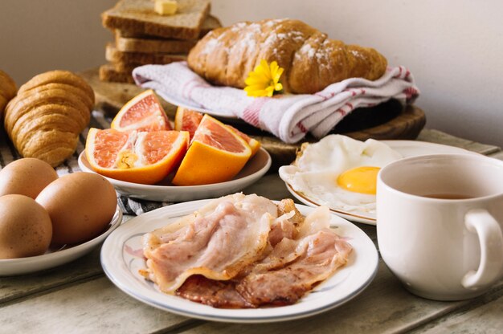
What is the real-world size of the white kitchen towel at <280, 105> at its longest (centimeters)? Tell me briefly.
Around 24.8 centimetres long.
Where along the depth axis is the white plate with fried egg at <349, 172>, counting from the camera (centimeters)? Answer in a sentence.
It's 72.6 centimetres away.
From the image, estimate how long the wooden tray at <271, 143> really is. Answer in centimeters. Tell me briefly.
29.4 centimetres end to end.
